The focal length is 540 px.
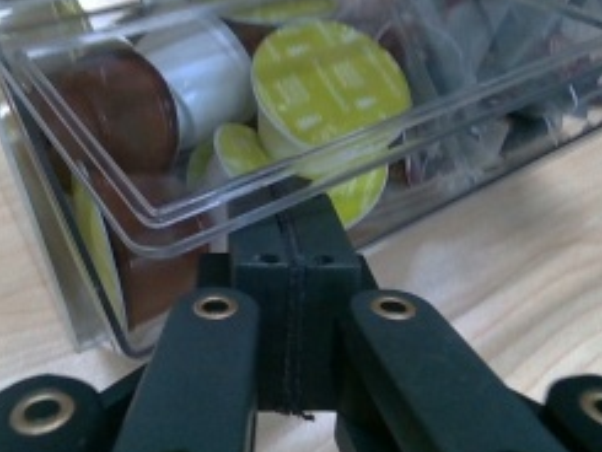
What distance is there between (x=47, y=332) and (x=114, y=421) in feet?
0.511

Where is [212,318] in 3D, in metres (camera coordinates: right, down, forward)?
(-0.013, 0.013, 0.076)

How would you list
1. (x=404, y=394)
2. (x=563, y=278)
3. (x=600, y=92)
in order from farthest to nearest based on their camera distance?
(x=563, y=278) > (x=600, y=92) > (x=404, y=394)

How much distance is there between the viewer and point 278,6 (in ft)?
0.614

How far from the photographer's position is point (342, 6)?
0.197 metres

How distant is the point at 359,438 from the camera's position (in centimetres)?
8.0

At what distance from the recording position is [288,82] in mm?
171

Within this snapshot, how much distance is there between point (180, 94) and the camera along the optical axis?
0.175m

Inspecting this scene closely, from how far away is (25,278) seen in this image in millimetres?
212

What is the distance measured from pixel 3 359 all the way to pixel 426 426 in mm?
186

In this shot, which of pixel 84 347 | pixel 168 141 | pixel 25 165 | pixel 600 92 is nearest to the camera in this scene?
pixel 25 165

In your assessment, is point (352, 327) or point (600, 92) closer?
point (352, 327)

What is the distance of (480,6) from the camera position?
0.222 m

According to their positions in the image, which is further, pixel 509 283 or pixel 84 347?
pixel 509 283

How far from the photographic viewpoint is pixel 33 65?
128mm

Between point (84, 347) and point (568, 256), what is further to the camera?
point (568, 256)

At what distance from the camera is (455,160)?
0.643 feet

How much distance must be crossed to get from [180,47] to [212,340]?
13.3 centimetres

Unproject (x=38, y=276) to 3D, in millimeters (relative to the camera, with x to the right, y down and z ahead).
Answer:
(-111, 21, 214)

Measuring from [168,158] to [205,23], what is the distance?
0.049 metres

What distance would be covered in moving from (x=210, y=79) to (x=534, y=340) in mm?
182

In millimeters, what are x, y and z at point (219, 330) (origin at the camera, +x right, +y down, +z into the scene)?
(-11, 14, 73)

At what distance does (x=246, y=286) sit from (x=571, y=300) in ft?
0.742
